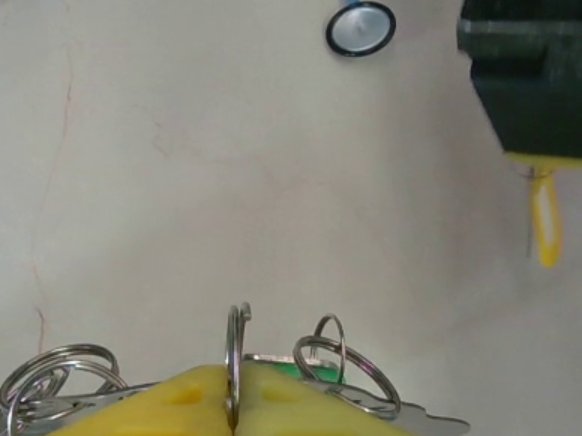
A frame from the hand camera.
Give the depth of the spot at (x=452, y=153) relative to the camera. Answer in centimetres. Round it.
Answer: about 39 centimetres
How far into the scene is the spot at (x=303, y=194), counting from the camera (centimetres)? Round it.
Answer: about 33 centimetres
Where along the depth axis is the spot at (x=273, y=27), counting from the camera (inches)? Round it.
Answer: about 15 inches
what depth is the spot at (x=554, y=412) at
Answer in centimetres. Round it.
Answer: about 33 centimetres
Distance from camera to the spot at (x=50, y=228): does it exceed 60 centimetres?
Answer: no
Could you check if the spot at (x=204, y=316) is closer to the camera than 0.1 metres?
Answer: no
